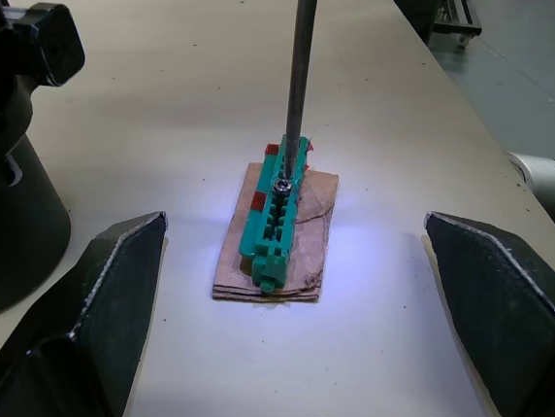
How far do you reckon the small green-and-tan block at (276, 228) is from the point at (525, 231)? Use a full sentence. Between the small green-and-tan block at (276, 228) and the point at (525, 231), the distance is 2.8 in.
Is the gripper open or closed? It is open.
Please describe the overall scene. A green component with red parts rests on a piece of brown cardboard on a pale work surface, and a thin metal rod extends down to a screw on it. Two dark gripper fingers appear at the left and right edges, along with a dark cylindrical object at the left. A grey floor is visible beyond the table at the upper right.
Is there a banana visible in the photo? No, there is not.
